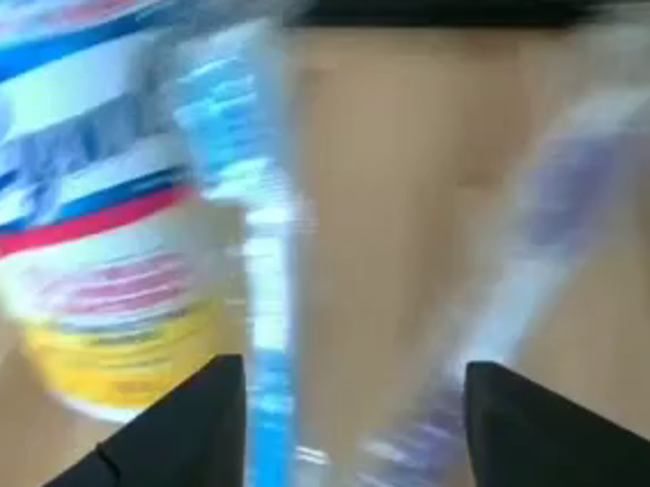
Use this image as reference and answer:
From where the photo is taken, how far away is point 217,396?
3.58 inches

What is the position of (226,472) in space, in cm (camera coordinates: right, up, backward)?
(-1.2, -2.7, -8.7)

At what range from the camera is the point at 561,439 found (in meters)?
0.08

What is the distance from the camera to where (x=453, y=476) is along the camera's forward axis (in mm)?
250

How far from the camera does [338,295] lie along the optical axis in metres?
0.31

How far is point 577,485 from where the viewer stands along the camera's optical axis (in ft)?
0.24

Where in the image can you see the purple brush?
[513,276]

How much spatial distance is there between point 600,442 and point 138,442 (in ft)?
0.16

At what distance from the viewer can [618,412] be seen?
10.58 inches

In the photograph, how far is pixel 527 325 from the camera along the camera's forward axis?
29.5cm

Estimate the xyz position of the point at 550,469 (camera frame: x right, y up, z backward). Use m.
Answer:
(0.024, -0.024, -0.079)

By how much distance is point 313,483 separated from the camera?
247mm

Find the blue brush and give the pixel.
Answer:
[262,276]
